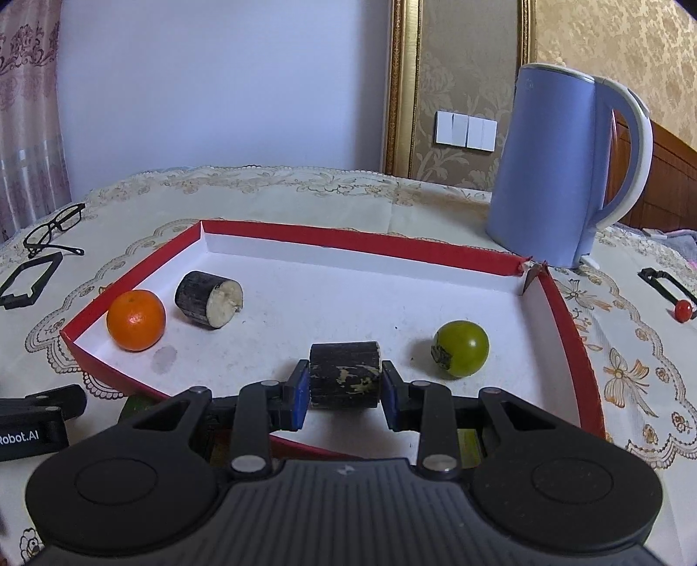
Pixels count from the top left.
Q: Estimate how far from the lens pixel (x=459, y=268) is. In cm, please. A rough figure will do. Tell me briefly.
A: 26 centimetres from the camera.
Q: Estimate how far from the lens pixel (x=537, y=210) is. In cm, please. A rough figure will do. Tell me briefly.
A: 31 centimetres from the camera.
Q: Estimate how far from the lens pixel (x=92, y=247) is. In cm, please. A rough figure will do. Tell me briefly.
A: 33 centimetres from the camera.
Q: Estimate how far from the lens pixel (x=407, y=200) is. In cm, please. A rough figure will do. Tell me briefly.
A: 47 centimetres from the camera.
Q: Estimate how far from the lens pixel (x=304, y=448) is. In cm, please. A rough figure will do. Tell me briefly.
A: 11 centimetres from the camera.
